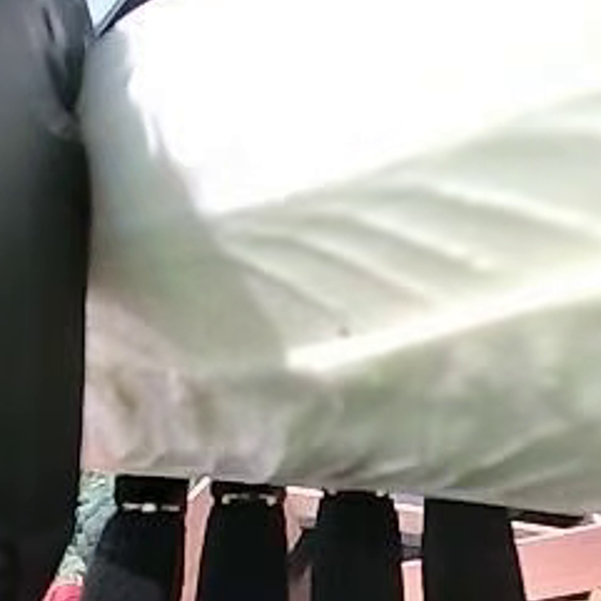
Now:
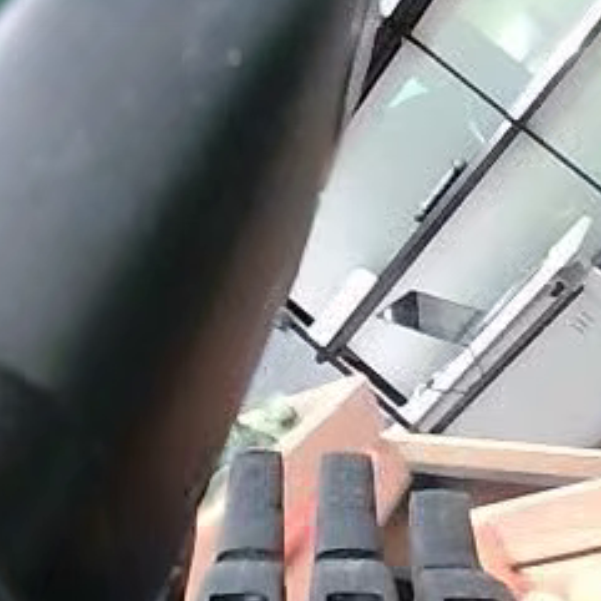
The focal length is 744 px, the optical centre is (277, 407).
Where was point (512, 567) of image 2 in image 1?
out of view
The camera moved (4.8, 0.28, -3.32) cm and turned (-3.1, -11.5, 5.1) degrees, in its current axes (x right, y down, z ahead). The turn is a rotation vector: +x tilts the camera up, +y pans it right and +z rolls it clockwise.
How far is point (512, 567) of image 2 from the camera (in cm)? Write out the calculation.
In image 1: out of view, so can't triangulate
Depth ≈ 73.7 cm
